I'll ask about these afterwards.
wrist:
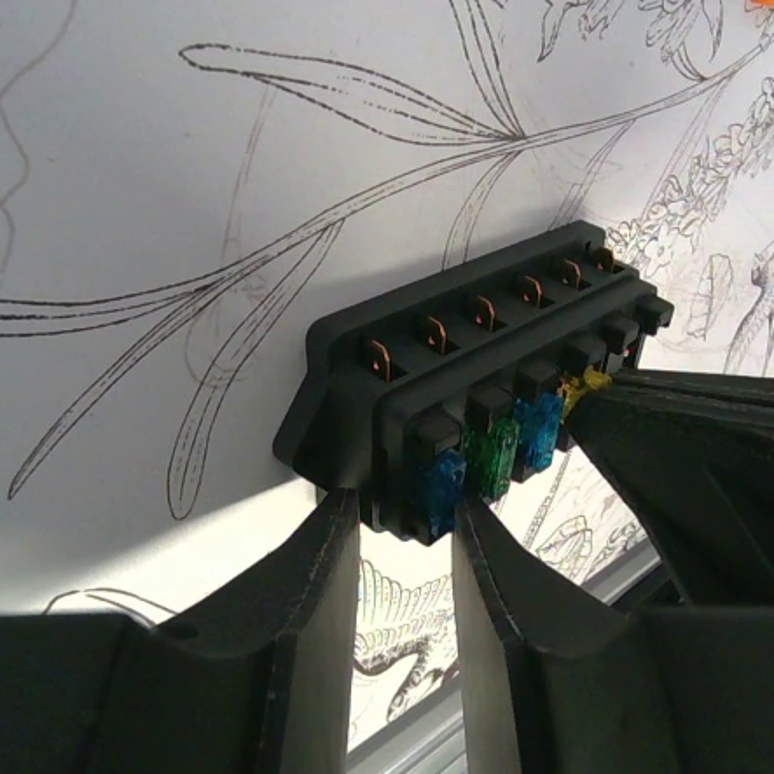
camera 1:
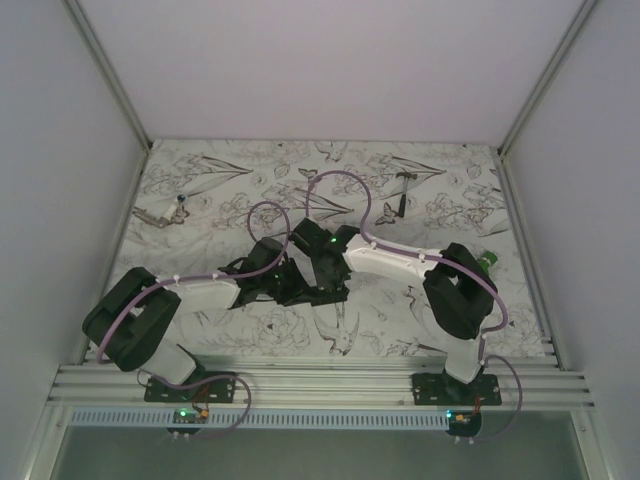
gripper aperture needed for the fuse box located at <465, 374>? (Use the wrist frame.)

2.0 inches

